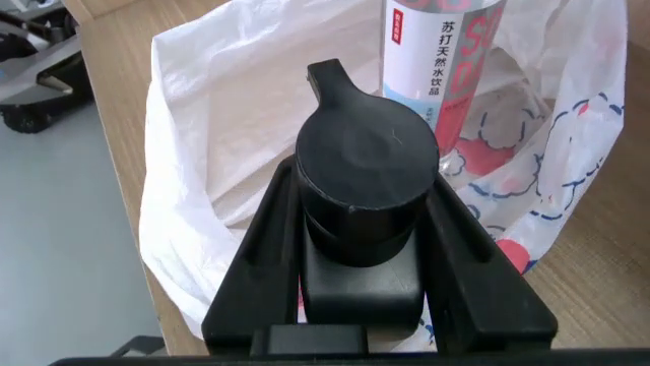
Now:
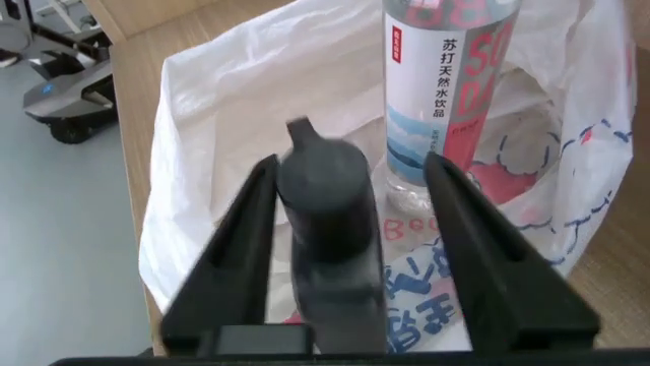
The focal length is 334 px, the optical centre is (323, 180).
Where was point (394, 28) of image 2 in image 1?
[395, 11]
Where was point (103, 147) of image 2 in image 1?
[65, 136]
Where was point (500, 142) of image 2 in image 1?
[481, 119]
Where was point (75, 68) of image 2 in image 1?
[27, 51]
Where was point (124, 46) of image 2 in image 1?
[92, 26]
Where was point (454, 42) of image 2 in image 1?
[452, 24]
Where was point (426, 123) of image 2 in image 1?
[421, 101]
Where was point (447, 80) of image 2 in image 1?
[443, 60]
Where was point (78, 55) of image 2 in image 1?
[29, 36]
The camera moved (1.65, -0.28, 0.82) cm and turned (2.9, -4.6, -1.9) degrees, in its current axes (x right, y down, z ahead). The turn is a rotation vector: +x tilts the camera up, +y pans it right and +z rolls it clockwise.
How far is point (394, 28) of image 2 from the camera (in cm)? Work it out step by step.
Same point in image 1: (395, 11)
Lens distortion: small
Without the rotation = (395, 11) rotated by (-2.9, 4.6, 1.9) degrees = (427, 31)
Shift in x = 427 − 394 = 33 px
Pixels from centre = 427 − 323 = 104 px
Depth = (focal length × move right − pixels from centre × move ahead) ÷ shift = (334 × 1.65 − 104 × 0.82) ÷ 33 = (551.1 − 85.28) ÷ 33 = 465.82 ÷ 33 = 14.1 cm
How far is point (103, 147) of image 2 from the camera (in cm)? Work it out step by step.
Same point in image 1: (65, 136)
Lens distortion: small
Without the rotation = (65, 136) rotated by (-2.9, 4.6, 1.9) degrees = (108, 147)
Shift in x = 108 − 103 = 5 px, too small to triangulate
Depth by eye ≈ 140.7 cm
